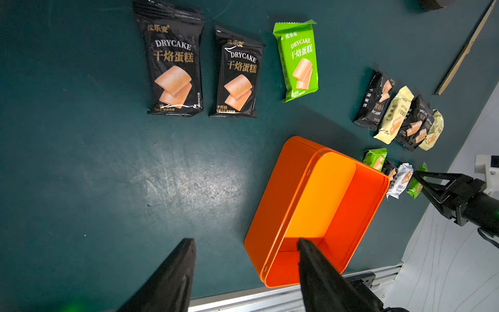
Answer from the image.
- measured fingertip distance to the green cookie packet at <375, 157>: 32.1 centimetres
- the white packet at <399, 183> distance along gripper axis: 24.9 centimetres
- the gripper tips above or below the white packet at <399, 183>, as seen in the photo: below
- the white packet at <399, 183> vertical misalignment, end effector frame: 14.3 centimetres down
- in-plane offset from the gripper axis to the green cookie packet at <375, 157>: 23.1 centimetres to the right, 6.3 centimetres down
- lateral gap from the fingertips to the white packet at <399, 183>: 33.4 centimetres to the right
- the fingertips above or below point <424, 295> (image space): above
